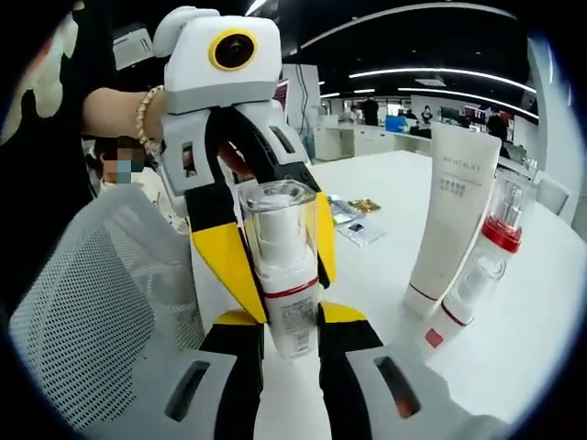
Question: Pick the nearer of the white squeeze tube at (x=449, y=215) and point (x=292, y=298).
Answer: point (x=292, y=298)

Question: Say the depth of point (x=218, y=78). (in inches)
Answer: 3.4 in

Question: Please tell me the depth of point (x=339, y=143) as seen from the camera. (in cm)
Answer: 356.1 cm

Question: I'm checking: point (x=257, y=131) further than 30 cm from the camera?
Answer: nope

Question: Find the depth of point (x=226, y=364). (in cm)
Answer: 5.3 cm

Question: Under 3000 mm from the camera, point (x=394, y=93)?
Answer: nope

